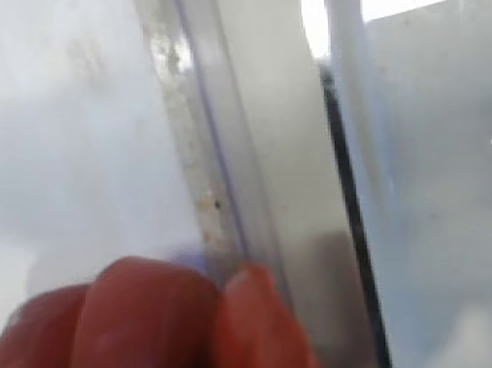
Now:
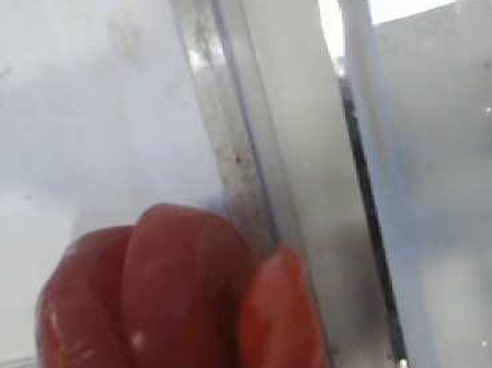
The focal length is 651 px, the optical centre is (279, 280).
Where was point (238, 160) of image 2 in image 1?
[216, 205]
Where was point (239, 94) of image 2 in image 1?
[218, 129]
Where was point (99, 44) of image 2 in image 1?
[58, 71]
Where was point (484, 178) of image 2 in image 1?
out of view
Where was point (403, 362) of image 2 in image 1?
out of view
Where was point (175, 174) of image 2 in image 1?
[146, 217]
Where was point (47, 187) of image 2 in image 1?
[0, 230]
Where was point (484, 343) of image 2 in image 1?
out of view
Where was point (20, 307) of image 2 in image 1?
out of view
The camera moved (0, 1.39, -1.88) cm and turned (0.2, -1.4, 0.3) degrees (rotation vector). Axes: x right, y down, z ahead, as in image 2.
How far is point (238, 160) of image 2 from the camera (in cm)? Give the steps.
In image 1: (216, 205)
Lens distortion: small
With the camera's turn undone = (216, 205) rotated by (-0.2, 1.4, -0.3) degrees = (232, 208)
Shift in y = 208 - 160 = 48 px
Pixels from centre = 208 - 280 = -72 px
Depth = (focal length * move down - pixels from centre * move ahead) / shift = (651 * 1.39 - (-72) * (-1.88)) / 48 = (904.89 - 135.36) / 48 = 769.53 / 48 = 16.0 cm
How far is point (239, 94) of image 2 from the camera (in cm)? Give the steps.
In image 1: (218, 129)
Lens distortion: small
With the camera's turn undone = (218, 129) rotated by (-0.2, 1.4, -0.3) degrees = (233, 132)
Shift in y = 132 - 94 = 38 px
Pixels from centre = 132 - 280 = -148 px
Depth = (focal length * move down - pixels from centre * move ahead) / shift = (651 * 1.39 - (-148) * (-1.88)) / 38 = (904.89 - 278.24) / 38 = 626.65 / 38 = 16.5 cm
